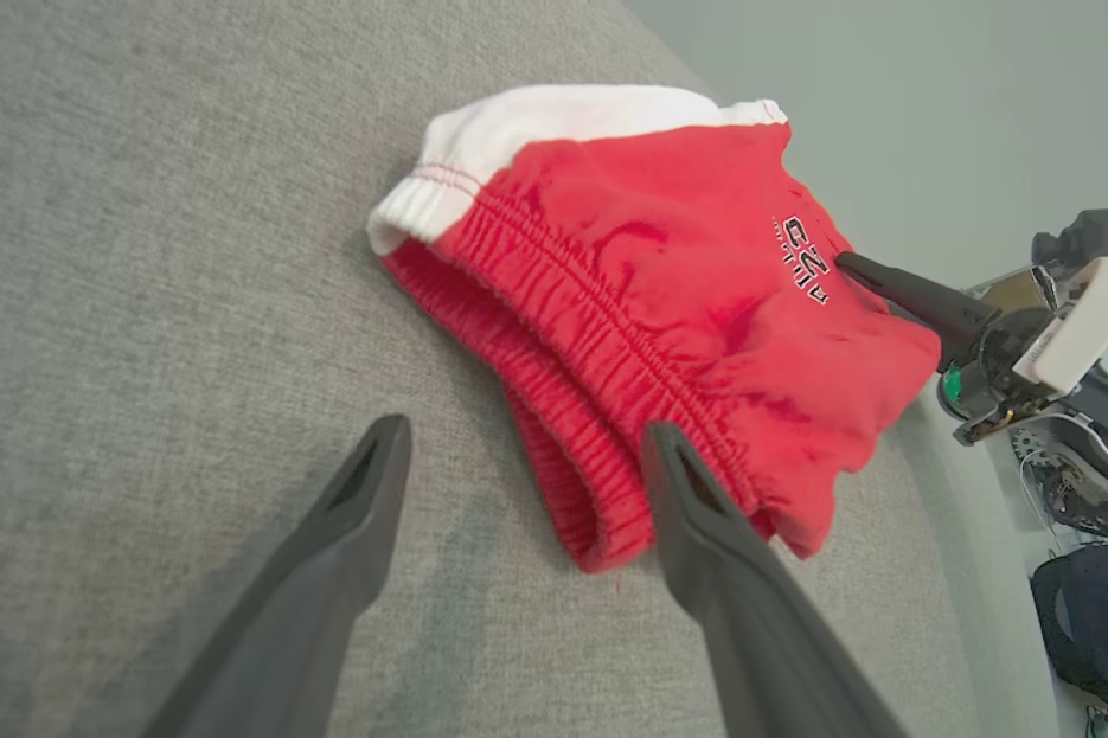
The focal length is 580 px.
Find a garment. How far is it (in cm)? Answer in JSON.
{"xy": [600, 232], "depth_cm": 12.7}
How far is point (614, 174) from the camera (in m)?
0.146
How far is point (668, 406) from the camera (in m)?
0.126
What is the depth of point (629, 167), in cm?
15.0
